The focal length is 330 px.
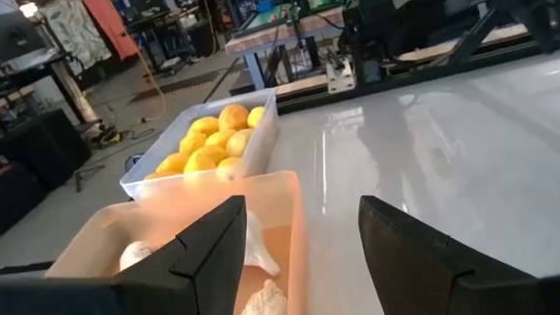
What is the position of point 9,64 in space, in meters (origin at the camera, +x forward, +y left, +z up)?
(3.213, 2.676, 0.918)

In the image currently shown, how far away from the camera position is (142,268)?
0.197ft

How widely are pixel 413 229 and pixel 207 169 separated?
376mm

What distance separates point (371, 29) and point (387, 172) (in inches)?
10.75

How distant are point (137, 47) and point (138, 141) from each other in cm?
213.2

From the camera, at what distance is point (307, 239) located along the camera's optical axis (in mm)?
343

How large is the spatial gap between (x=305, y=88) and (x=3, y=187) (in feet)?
9.626

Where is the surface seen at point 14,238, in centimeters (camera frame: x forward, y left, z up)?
(238.0, 193.7, -59.5)

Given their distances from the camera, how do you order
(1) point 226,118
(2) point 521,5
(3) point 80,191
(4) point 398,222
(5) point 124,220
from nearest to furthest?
(4) point 398,222, (2) point 521,5, (5) point 124,220, (1) point 226,118, (3) point 80,191

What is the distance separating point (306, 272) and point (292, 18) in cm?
146.7

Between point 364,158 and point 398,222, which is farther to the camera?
point 364,158

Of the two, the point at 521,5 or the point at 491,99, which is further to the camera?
the point at 491,99

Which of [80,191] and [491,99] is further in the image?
[80,191]

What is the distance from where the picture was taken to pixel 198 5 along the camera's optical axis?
15.585ft

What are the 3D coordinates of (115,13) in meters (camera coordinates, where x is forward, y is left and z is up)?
(4.439, 2.242, 1.957)

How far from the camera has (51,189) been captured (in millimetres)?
2934

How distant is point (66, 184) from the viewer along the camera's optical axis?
2.988m

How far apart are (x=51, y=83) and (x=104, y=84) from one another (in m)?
1.081

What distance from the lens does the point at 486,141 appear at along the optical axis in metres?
0.389

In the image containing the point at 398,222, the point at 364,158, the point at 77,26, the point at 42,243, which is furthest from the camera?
the point at 77,26

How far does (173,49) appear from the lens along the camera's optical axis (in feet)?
16.339

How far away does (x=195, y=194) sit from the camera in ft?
1.221

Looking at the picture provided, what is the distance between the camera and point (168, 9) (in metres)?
4.691
